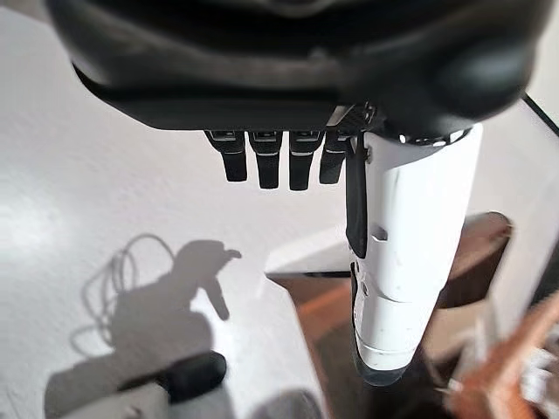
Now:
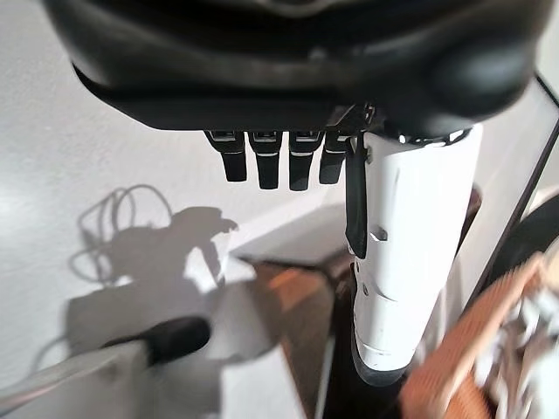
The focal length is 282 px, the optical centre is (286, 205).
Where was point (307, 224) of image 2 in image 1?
[338, 254]
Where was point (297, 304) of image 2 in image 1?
[327, 330]
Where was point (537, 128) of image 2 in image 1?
out of view
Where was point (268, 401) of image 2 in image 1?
out of view
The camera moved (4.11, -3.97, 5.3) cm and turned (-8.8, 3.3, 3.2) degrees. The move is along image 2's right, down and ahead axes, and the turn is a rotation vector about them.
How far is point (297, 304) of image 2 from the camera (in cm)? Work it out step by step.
In image 1: (327, 330)
Lens distortion: small
Corrected for the turn = (327, 330) rotated by (8.8, -3.3, -3.2) degrees = (314, 279)
Shift in y = 279 − 304 = -25 px
Pixels from centre = 279 − 205 = 74 px
Depth = (focal length × move down − pixels from centre × move ahead) ÷ shift = (282 × (-3.97) − 74 × 5.3) ÷ (-25) = (-1119.54 − 392.2) ÷ (-25) = -1511.74 ÷ (-25) = 60.5 cm
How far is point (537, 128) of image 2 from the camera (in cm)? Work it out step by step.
In image 1: out of view, so can't triangulate
Estimated depth ≈ 121.4 cm
